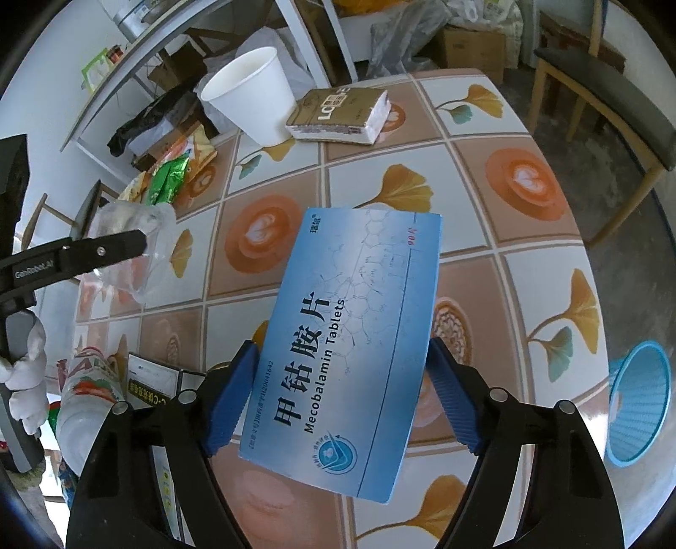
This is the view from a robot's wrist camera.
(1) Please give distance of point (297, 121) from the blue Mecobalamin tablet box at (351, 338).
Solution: Approximately 17.2 centimetres.
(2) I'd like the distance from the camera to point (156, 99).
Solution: Approximately 77.1 centimetres.
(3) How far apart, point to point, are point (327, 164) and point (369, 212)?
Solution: Approximately 9.1 centimetres.
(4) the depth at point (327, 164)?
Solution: Approximately 18.1 centimetres.
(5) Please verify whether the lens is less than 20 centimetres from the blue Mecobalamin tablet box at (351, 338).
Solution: Yep.
